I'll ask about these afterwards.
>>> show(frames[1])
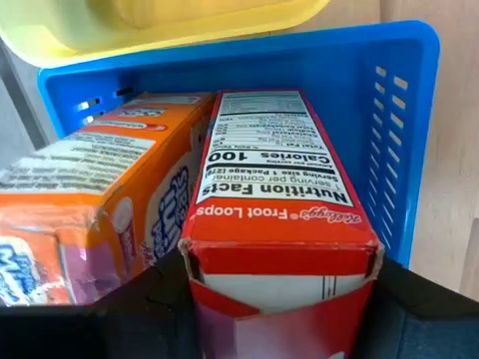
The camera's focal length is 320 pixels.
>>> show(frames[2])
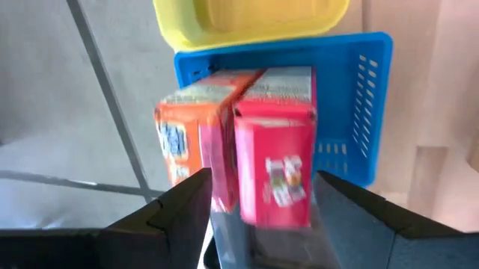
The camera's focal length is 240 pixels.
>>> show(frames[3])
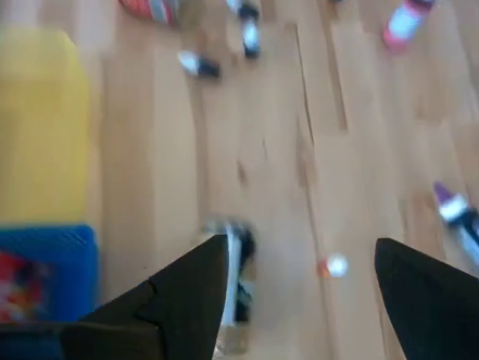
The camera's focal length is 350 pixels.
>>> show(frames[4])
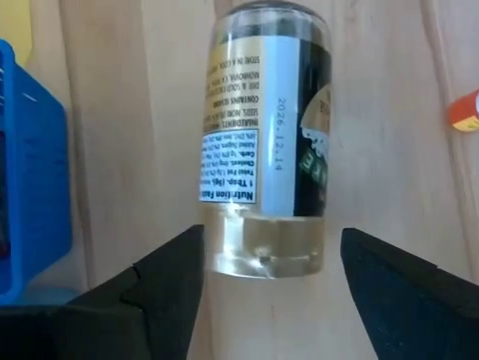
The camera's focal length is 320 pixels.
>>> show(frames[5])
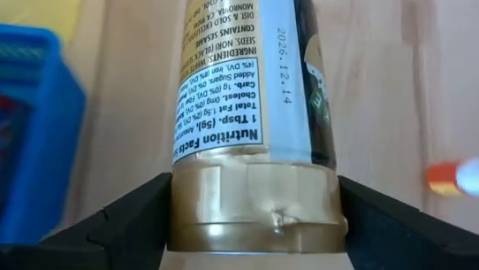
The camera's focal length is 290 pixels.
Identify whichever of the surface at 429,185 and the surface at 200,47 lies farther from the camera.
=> The surface at 429,185 is the more distant one.
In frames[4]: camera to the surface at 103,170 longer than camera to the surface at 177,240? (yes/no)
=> Yes
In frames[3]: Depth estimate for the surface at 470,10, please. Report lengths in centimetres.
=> The camera is 47.1 cm from the surface at 470,10.
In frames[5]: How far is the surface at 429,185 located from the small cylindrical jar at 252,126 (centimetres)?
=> Best guess: 15.3 cm.
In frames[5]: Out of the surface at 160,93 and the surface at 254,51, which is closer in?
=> The closer one is the surface at 254,51.
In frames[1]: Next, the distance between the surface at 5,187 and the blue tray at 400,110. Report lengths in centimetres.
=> They're about 12.7 cm apart.
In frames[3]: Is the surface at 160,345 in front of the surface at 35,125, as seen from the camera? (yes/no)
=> Yes
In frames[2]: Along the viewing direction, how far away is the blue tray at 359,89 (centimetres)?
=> Roughly 19.5 cm.
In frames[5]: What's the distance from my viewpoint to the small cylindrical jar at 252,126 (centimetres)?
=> Looks like 8.5 cm.
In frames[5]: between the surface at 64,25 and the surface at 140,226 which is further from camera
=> My answer is the surface at 64,25.
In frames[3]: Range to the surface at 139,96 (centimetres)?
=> The camera is 40.8 cm from the surface at 139,96.
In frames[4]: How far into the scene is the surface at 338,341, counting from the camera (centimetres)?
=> Maybe 17.5 cm.
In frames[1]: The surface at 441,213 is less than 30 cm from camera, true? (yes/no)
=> Yes
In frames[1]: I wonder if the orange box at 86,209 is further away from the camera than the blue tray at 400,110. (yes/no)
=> No
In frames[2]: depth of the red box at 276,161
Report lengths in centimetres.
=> 11.9 cm from the camera.
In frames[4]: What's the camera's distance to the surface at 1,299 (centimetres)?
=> 13.2 cm or so.
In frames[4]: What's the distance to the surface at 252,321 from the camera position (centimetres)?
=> Roughly 18.1 cm.
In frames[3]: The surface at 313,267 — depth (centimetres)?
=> Roughly 35.6 cm.
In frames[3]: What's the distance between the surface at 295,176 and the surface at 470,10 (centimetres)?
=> It comes to 36.4 cm.
